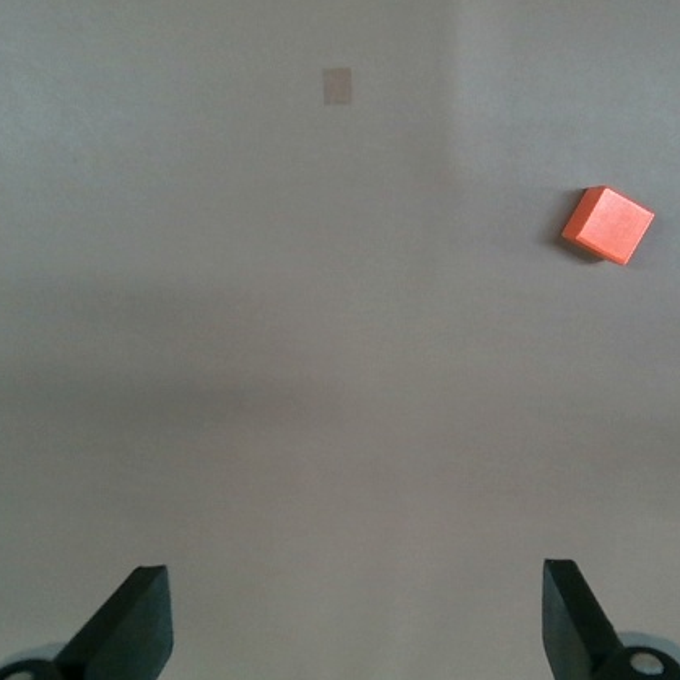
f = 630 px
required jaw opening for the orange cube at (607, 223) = 63 mm
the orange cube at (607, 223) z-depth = 515 mm
